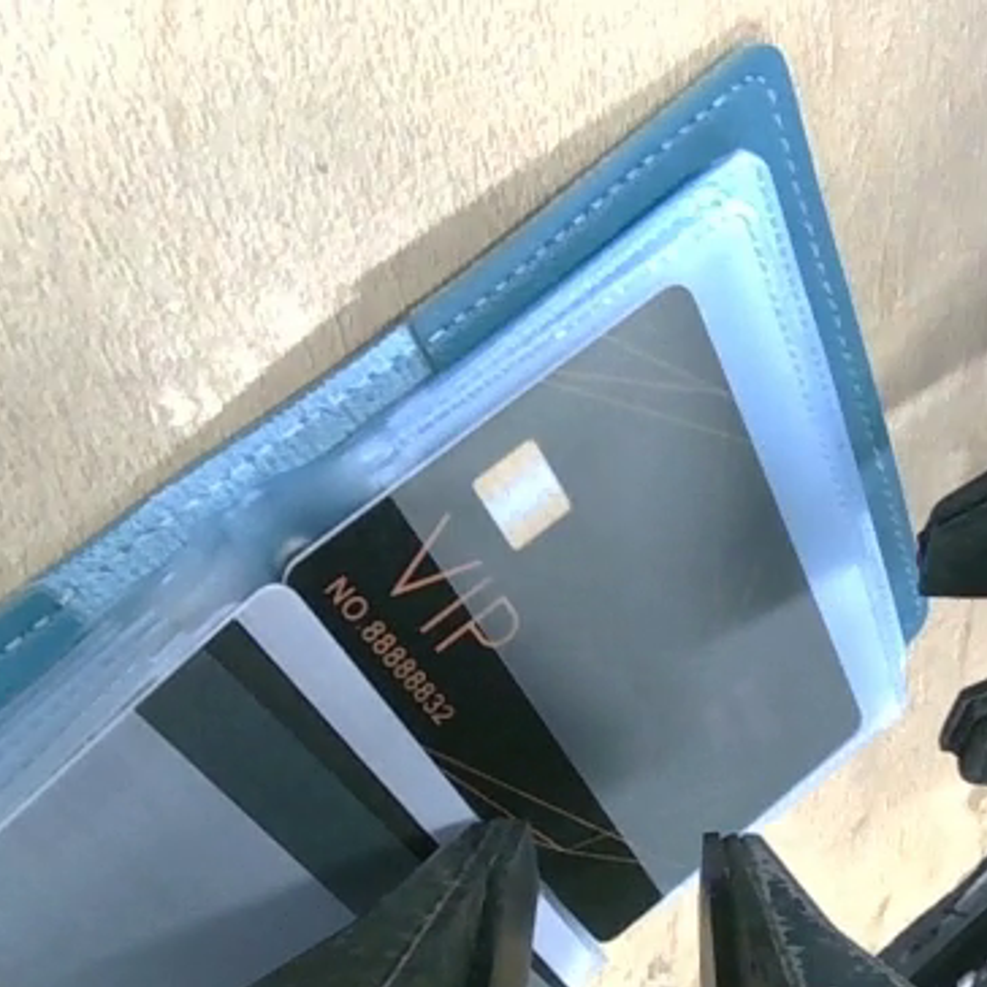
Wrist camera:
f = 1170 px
Q1. Tell me how far into the scene the black card near <565, 597> sits, measured from the camera. (in centimetres)
A1. 13.8 cm

Q2. Before the grasp: does the black card near <565, 597> fit within a 10 cm grip aperture?
A2. yes

